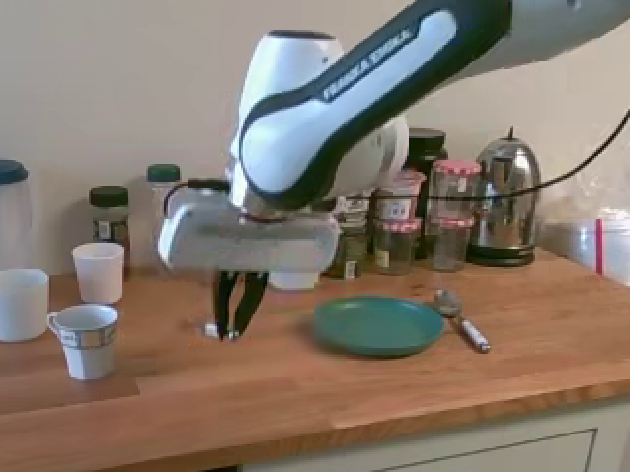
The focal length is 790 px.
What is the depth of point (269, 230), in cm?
85.6
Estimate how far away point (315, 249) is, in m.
0.89
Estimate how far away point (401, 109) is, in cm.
60.7
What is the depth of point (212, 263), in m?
0.86
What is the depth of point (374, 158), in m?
0.70
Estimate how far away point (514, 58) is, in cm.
57.9
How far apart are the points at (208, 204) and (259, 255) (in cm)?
8.9
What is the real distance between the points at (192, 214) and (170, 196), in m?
0.03
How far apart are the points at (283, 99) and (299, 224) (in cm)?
21.3
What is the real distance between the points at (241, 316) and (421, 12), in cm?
42.2
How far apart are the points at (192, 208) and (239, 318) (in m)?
0.16
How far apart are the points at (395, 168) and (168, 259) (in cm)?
25.1
